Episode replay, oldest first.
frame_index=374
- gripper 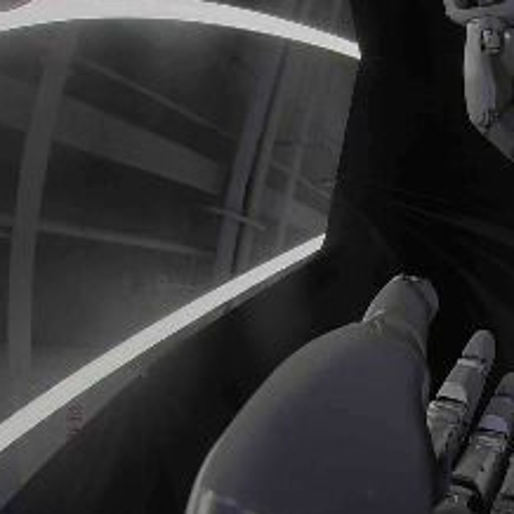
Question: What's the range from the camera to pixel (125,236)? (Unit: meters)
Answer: 2.26 m.

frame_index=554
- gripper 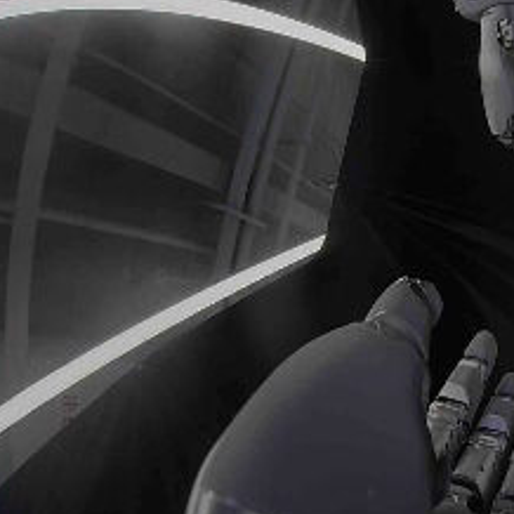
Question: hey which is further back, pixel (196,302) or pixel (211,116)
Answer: Pixel (211,116).

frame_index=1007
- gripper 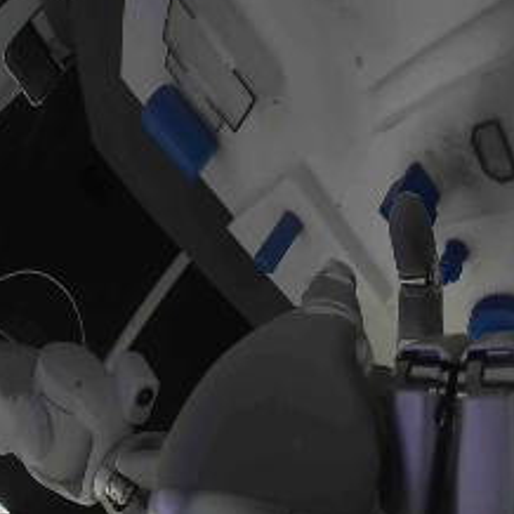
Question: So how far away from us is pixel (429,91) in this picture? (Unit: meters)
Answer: 0.11 m.

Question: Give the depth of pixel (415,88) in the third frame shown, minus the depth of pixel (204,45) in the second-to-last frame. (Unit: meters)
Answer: -2.22 m.

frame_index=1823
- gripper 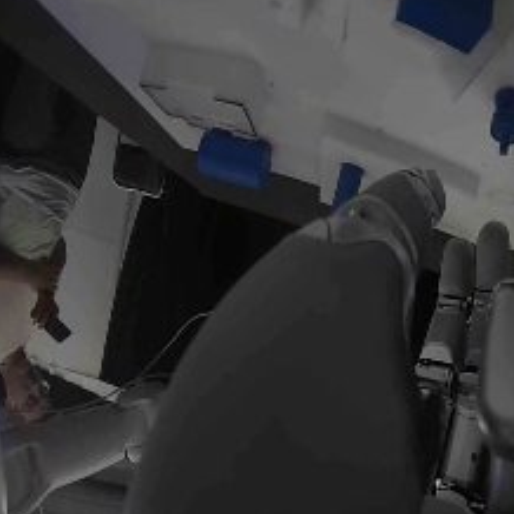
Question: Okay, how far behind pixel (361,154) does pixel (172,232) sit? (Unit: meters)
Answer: 1.52 m.

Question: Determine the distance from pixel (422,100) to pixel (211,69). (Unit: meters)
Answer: 0.11 m.

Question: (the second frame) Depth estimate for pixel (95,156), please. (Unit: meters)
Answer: 2.01 m.

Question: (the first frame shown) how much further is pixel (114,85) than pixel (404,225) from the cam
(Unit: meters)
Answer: 0.79 m.

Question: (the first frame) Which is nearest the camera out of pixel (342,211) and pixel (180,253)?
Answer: Pixel (342,211).

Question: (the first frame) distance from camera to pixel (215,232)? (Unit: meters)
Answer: 2.74 m.

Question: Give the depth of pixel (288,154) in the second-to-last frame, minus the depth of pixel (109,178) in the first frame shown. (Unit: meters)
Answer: -1.90 m.

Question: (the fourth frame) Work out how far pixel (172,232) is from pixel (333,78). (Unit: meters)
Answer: 1.63 m.

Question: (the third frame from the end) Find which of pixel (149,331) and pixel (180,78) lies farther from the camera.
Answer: Pixel (180,78).

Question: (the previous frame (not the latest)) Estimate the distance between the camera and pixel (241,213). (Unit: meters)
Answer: 0.29 m.

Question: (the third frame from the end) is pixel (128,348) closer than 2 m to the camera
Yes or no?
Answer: Yes.

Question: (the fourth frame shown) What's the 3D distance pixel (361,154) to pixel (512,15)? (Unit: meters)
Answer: 0.13 m.

